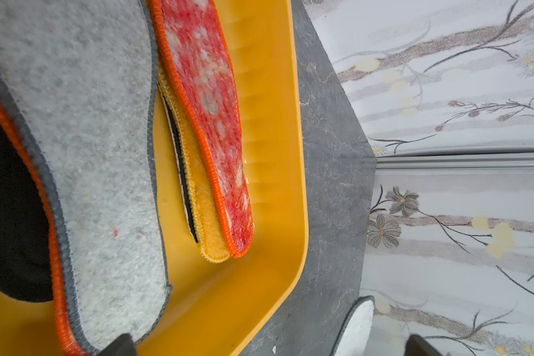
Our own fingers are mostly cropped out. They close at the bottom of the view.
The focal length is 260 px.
left/right distance from the fingertips to the black insole near <7, 215>
No need to be exact. Tell me briefly.
Probably 14 cm left.
how about the red-orange mottled insole near <184, 12>, up or down from the tool axis in the gripper cam? Tell me briefly.
Up, toward the red-orange mottled insole near <184, 12>.
distance left right from fingers to the red-orange mottled insole near <184, 12>? No need to be exact. Tell me briefly.
From here, 7 cm left.
In this wrist-cam shot, is the taller yellow box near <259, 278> on the left or the right side of the fingers? Tell me briefly.
Confirmed: left.
What depth would a depth sensor at the camera report for the taller yellow box? No need to be exact. Answer in a sentence.
I'd estimate 27 cm.
What's the forward offset of the red-orange mottled insole near <184, 12> from the fingertips along the tool axis? No need to be exact. Tell me briefly.
17 cm forward.
